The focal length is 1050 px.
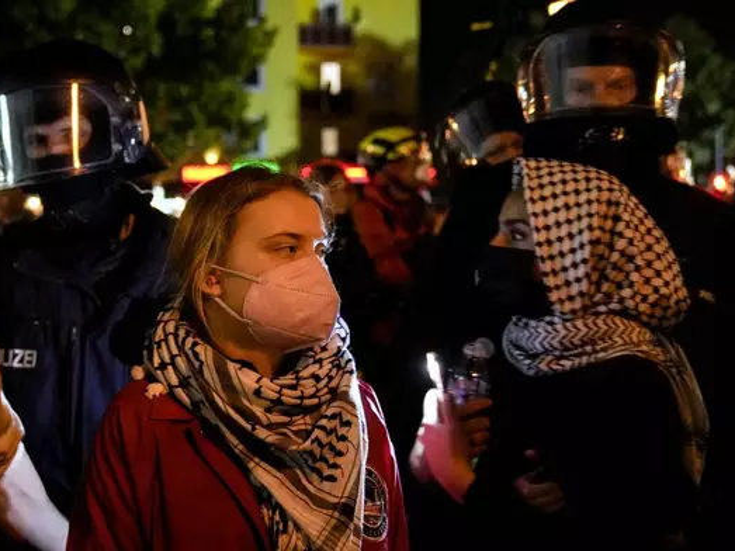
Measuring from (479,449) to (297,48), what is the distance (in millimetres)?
40661

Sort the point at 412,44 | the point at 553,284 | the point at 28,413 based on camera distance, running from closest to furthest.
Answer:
the point at 553,284 < the point at 28,413 < the point at 412,44

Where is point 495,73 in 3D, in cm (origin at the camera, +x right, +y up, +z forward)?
(88, 138, 719)

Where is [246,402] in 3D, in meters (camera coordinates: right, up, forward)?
(-0.27, -0.29, 2.39)

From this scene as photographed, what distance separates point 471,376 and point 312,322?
0.65 meters

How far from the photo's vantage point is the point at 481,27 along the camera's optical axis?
7.11m

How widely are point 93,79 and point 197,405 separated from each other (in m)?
2.20

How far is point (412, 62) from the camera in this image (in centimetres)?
4495

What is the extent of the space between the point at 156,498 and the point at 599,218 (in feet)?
4.58

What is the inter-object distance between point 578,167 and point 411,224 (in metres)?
4.84

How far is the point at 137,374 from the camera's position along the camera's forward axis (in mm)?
2455

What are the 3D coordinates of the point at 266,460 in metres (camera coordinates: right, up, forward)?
(-0.24, -0.43, 2.45)

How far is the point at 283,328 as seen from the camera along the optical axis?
2.49 metres

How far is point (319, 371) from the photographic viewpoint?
252 centimetres

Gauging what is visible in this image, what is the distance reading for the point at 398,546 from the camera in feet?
8.94

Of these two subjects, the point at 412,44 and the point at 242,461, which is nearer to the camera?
the point at 242,461

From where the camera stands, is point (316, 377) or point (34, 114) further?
point (34, 114)

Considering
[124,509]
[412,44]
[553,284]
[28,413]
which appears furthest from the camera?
[412,44]

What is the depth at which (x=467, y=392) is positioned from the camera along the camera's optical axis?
9.66 ft

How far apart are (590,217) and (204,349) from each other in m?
1.14

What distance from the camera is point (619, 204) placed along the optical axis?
2910 mm

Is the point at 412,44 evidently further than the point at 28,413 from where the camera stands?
Yes

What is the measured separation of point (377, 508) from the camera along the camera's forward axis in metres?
2.62
